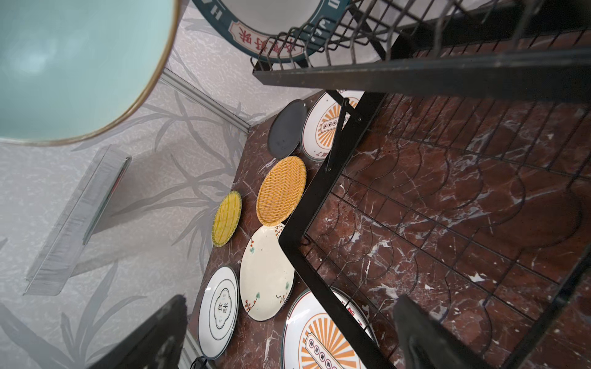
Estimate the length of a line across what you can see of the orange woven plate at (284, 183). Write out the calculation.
Physical size ≈ 17.7 cm
Opposite edges: (262, 224), (299, 158)
Size in pixels = √((299 − 262)² + (224 − 158)²) = 76 px
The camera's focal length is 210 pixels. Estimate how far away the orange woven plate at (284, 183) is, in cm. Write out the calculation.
Depth = focal length × physical size / size in pixels = 210 × 17.7 / 76 = 48.9 cm
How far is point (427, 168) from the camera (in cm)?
30.8
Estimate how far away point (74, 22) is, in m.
0.125
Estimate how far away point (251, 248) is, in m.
0.538
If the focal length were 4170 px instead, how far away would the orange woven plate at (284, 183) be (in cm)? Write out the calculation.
Depth = focal length × physical size / size in pixels = 4170 × 17.7 / 76 = 971.2 cm
